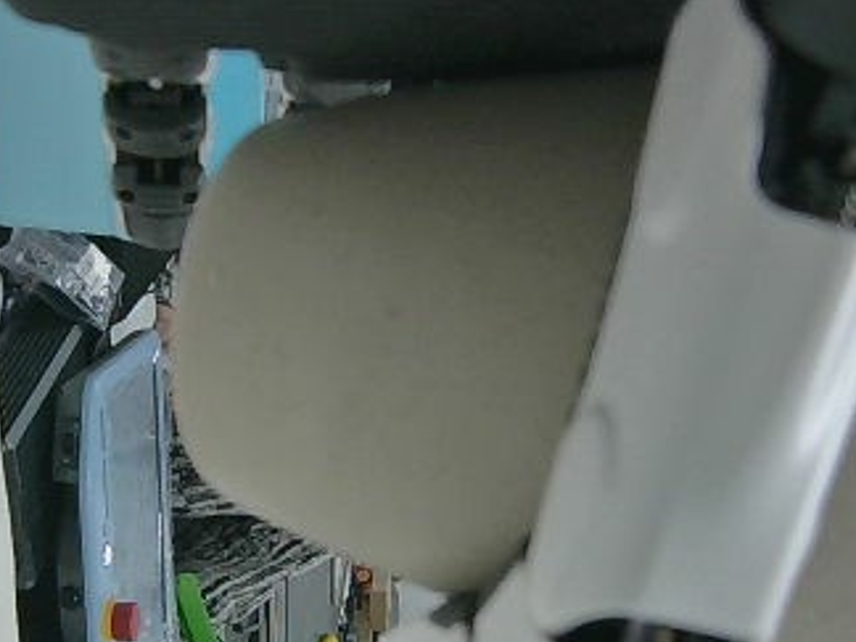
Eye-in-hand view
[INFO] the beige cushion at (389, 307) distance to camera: 10.5 cm.
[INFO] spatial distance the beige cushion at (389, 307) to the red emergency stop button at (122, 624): 78.7 cm.
